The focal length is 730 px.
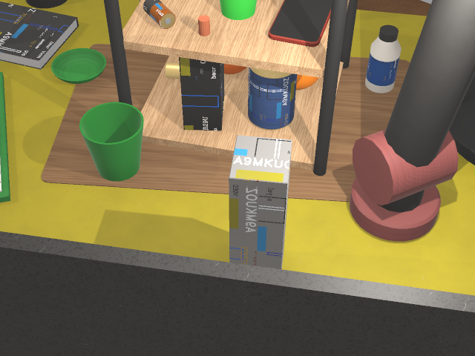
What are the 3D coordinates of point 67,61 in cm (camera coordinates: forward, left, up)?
(127.3, 29.9, 20.5)

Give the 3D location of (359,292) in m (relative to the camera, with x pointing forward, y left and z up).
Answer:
(0.709, -0.119, -0.112)

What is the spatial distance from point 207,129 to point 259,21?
194 millimetres

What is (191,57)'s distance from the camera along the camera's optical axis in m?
1.001

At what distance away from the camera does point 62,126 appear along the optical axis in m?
1.168

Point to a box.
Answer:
(258, 200)

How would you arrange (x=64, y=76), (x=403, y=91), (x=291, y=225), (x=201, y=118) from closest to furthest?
1. (x=403, y=91)
2. (x=291, y=225)
3. (x=201, y=118)
4. (x=64, y=76)

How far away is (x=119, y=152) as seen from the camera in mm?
1028

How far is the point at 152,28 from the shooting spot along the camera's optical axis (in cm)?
103.0

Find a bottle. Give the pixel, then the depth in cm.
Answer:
(384, 61), 118.1 cm

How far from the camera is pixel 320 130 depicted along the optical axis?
3.377ft

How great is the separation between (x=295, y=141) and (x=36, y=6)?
2.039ft

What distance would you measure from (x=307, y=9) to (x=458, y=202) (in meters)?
0.357

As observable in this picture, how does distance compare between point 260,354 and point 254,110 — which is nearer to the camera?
point 260,354

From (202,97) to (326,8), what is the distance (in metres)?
0.224

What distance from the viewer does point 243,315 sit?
76.3cm

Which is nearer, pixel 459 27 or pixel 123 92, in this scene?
pixel 459 27

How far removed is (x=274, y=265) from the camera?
90.1cm

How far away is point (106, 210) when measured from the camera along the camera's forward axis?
41.16 inches
